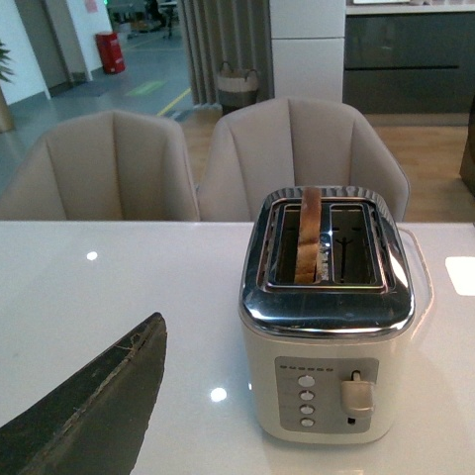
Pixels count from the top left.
Input: Estimate the vertical offset, in the tool frame, from the end-effector axis to the toaster at pixel (325, 337). Roughly is fine. Answer in a sentence. If it isn't there, say "null".
Output: Viewed through the wrist-mounted camera, the toaster at pixel (325, 337) is displaced vertically from the gripper's boresight by 15 centimeters down.
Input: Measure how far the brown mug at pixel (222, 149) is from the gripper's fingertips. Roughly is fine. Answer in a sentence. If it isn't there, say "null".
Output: null
